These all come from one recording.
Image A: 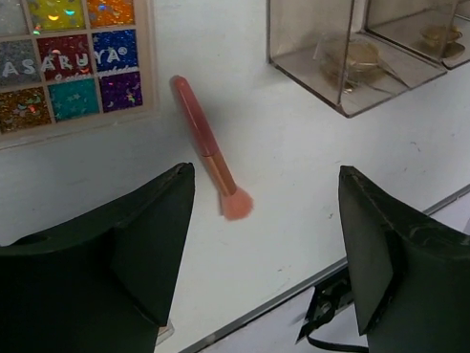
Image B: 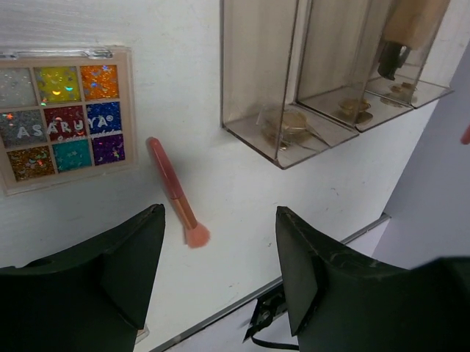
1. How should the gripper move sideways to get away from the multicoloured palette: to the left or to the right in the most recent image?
right
